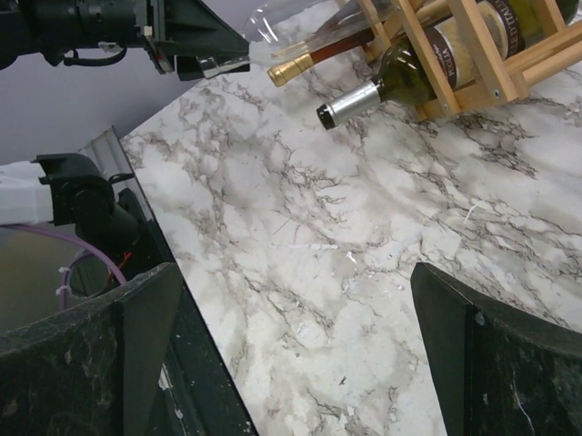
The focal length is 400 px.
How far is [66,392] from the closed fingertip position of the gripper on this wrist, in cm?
8.5

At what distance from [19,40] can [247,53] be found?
8.21 inches

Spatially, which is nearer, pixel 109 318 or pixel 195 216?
pixel 109 318

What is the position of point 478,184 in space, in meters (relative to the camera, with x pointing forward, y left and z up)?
(0.416, -0.204, 0.036)

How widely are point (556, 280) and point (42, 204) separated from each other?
1.728 ft

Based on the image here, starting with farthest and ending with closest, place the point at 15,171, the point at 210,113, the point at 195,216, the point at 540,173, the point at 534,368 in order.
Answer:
the point at 210,113 > the point at 195,216 > the point at 15,171 > the point at 540,173 > the point at 534,368

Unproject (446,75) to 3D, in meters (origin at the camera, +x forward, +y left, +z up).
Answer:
(0.405, -0.163, 0.149)

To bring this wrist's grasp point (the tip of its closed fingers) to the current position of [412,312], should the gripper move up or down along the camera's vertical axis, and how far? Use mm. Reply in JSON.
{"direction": "down", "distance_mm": 71}

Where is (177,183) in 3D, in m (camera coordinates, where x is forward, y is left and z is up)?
(0.603, 0.169, 0.053)

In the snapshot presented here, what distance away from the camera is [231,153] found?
0.595m

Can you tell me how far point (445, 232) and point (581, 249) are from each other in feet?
0.397

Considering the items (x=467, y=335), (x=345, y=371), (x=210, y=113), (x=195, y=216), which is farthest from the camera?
(x=210, y=113)

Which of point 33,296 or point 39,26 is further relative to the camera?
point 33,296

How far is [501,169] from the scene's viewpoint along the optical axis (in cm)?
41.5

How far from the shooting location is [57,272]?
591mm

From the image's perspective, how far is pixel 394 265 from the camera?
1.326ft

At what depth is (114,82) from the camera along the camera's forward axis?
707 mm

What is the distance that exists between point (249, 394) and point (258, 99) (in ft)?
1.452

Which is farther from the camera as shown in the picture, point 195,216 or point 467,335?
point 195,216

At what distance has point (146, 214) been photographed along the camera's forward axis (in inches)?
23.28

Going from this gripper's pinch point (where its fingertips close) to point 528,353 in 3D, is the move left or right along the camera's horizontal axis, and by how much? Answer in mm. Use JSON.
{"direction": "right", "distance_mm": 40}

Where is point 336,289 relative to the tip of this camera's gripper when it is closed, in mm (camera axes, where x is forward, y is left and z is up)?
(265, -46, -55)

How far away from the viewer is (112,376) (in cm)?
9.9

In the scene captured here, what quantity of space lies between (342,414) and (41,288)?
47.8 centimetres

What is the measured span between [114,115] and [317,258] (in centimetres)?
52.4

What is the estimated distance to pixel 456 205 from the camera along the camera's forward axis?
1.354 ft

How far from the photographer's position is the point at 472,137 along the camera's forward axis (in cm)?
45.0
